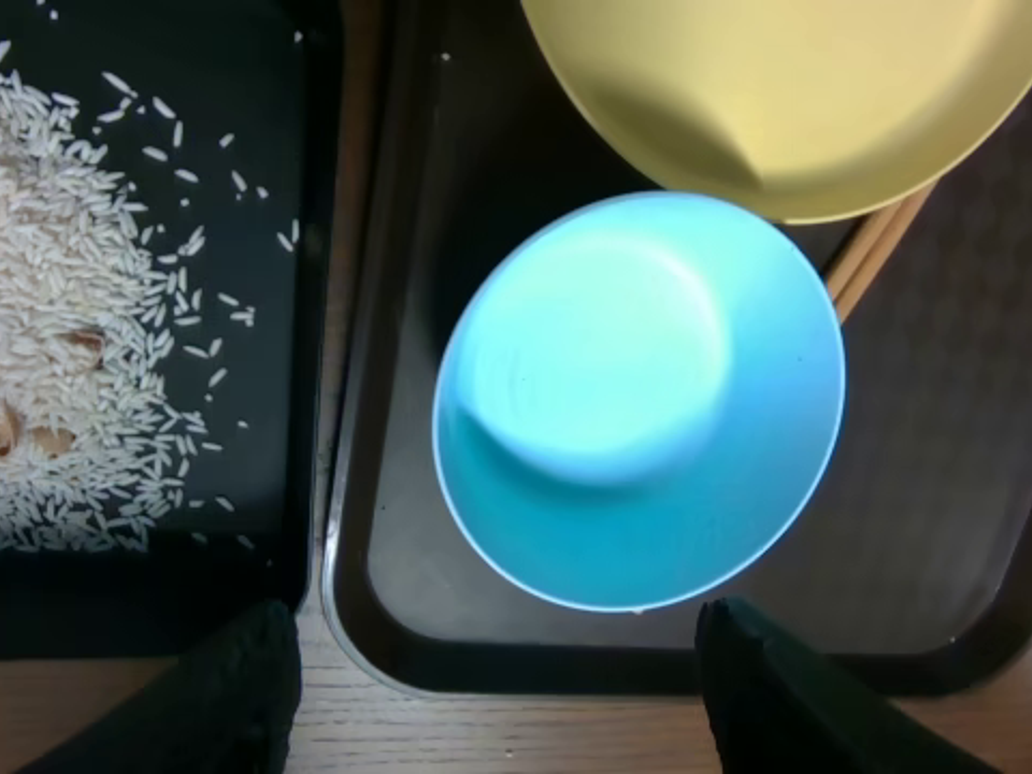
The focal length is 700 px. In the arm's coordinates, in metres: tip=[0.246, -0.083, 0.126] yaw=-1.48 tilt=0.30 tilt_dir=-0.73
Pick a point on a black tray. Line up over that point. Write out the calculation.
Black tray: pixel (1007, 330)
Going straight down, the gripper lands at: (398, 387)
Gap right in the picture ≈ 0.232 m
Gap up in the picture ≈ 0.014 m
Picture right, in the arm's axes = (cos(yaw), sin(yaw)) = (cos(-1.48), sin(-1.48)) = (0.091, -0.996)
Picture up, in the arm's axes = (-sin(yaw), cos(yaw)) = (0.996, 0.091)
Move = gap right × picture right + gap up × picture up = 0.232 × (0.091, -0.996) + 0.014 × (0.996, 0.091) = (0.035, -0.230) m
Goal = tip + move = (0.246, -0.083) + (0.035, -0.230) = (0.281, -0.313) m
Length of the move = √(0.035² + (-0.230)²) = 0.233 m
Lined up before moving (within 0.02 m)? 0.233 ≥ 0.02, so no
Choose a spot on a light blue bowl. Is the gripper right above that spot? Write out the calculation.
Light blue bowl: pixel (643, 383)
Going straight down, the gripper lands at: (398, 387)
Gap right in the picture ≈ 0.082 m
Gap up in the picture ≈ 0.000 m
Picture right, in the arm's axes = (cos(yaw), sin(yaw)) = (cos(-1.48), sin(-1.48)) = (0.091, -0.996)
Picture up, in the arm's axes = (-sin(yaw), cos(yaw)) = (0.996, 0.091)
Move = gap right × picture right + gap up × picture up = 0.082 × (0.091, -0.996) + 0.000 × (0.996, 0.091) = (0.007, -0.082) m
Goal = tip + move = (0.246, -0.083) + (0.007, -0.082) = (0.253, -0.165) m
Length of the move = √(0.007² + (-0.082)²) = 0.082 m
Lined up (within 0.02 m)? 0.082 ≥ 0.02, so no
